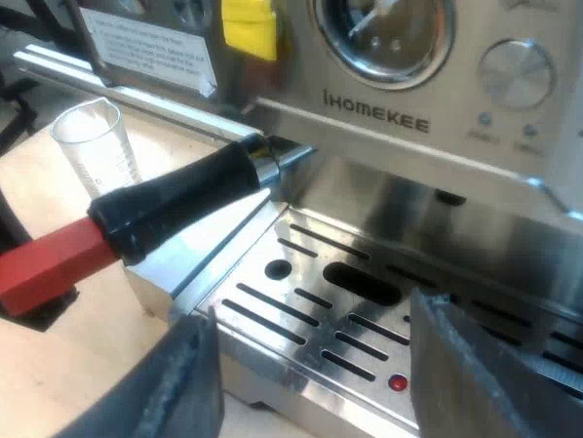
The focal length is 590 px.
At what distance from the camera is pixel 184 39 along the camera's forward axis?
225mm

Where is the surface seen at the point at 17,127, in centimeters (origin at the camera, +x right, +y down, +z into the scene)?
(-82.0, -27.4, 181.9)

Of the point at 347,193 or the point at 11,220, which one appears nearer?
the point at 11,220

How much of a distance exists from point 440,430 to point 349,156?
121mm

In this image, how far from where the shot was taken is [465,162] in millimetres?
181

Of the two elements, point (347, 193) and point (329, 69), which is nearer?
point (329, 69)

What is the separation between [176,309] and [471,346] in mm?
321

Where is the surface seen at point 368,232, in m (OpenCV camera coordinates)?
(0.054, 0.010, 0.417)

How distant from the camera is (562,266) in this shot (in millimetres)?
334

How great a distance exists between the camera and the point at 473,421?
3.49 inches

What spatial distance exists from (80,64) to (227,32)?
56.0 cm

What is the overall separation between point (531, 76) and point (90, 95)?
62.7 centimetres

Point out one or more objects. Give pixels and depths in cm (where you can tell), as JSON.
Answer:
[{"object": "slotted drip tray", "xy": [315, 305], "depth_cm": 38.0}, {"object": "brushed-steel espresso machine", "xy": [393, 126], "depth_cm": 19.0}, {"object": "handle", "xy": [177, 203], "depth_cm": 31.0}, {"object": "clear measuring glass", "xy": [95, 145]}]

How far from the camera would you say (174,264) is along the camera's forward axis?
0.430 m

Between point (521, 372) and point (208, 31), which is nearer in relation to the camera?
point (521, 372)

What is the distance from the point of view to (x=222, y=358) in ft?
1.233

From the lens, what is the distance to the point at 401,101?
0.181 m

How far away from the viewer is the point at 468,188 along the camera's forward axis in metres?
0.187
